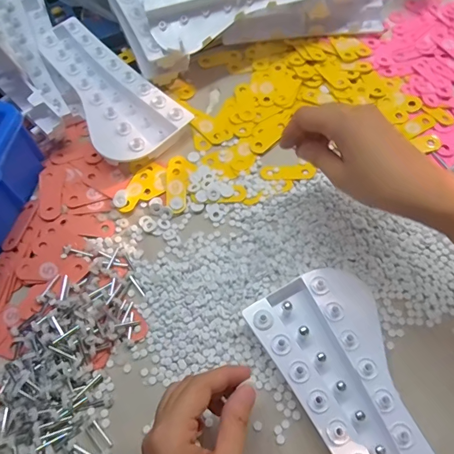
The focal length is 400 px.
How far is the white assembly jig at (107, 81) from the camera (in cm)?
50.8
